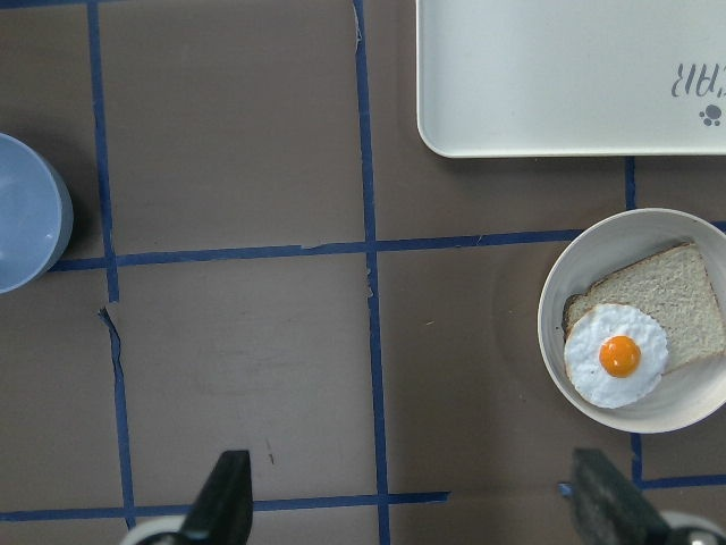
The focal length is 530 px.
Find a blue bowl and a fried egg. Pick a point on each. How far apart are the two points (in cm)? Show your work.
Blue bowl: at (36, 209), depth ~ 47.9 cm
Fried egg: at (616, 346), depth ~ 45.7 cm
Difference in the image plane ~ 53.2 cm
Depth difference = 47.9 - 45.7 = 2.2 cm
Distance = sqrt(difference in the image plane**2 + depth difference**2) = sqrt(53.2**2 + 2.2**2) = 53.2 cm
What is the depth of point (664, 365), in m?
0.465
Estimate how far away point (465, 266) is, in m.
0.488
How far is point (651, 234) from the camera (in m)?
0.472
